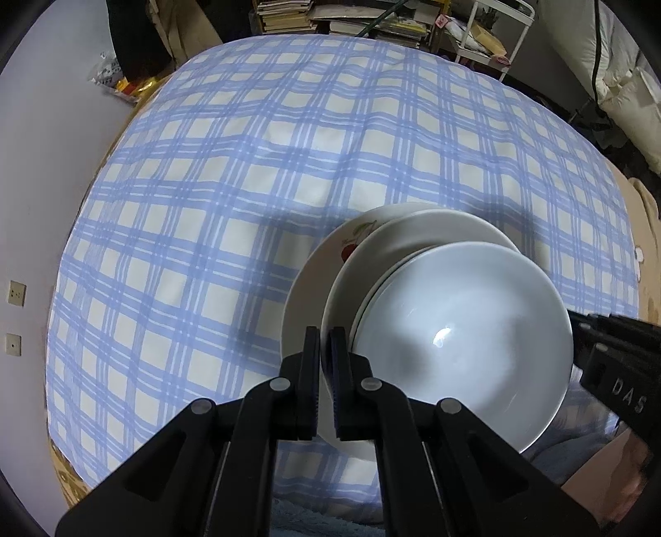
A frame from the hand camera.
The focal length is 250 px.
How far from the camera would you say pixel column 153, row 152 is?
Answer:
233 millimetres
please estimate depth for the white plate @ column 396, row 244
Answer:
127 millimetres
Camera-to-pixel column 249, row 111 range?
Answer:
234 millimetres
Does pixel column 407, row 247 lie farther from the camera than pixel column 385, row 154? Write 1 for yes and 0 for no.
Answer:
0
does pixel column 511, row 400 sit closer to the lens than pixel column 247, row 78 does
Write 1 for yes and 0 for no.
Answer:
1
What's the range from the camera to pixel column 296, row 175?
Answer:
213 millimetres
